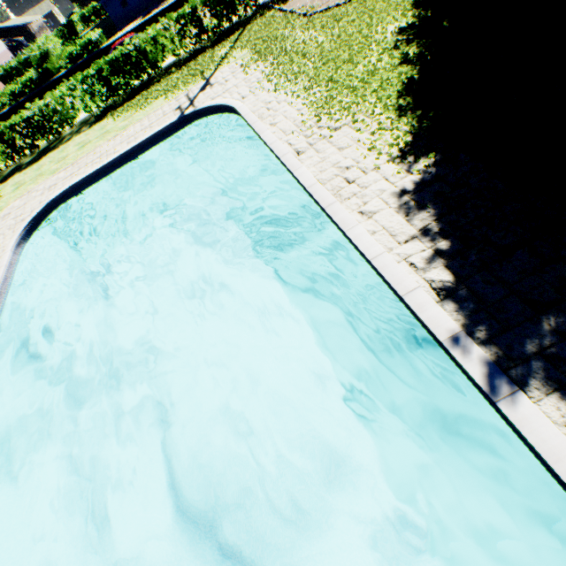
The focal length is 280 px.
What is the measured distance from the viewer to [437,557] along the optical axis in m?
4.25

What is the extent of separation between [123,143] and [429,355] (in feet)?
46.4

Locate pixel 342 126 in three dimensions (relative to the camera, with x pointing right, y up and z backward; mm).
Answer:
(1514, 3982, -7180)

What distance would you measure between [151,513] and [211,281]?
20.4ft

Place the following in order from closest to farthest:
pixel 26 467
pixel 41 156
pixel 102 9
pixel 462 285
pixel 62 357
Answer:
1. pixel 462 285
2. pixel 26 467
3. pixel 62 357
4. pixel 41 156
5. pixel 102 9

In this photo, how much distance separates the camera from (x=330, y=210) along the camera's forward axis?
224 inches

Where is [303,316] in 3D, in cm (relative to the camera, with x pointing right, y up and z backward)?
(55, -89, -755)

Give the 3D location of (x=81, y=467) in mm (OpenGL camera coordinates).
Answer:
(-5296, -4854, -7449)

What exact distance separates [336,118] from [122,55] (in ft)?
48.4

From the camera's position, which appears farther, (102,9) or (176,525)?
(102,9)

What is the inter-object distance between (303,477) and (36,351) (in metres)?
9.44

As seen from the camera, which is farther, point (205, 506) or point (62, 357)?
point (62, 357)

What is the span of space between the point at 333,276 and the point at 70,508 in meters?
8.79

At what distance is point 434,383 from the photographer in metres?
5.40

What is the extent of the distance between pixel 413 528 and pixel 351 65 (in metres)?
11.4

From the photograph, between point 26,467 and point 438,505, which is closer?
point 438,505

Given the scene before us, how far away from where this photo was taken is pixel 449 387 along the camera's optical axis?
4.66 m

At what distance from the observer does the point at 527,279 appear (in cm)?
377

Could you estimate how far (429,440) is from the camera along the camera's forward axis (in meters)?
5.07

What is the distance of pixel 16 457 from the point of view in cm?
730

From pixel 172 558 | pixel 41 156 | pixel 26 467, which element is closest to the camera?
pixel 172 558

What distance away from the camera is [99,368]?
936cm

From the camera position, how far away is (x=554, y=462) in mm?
2771
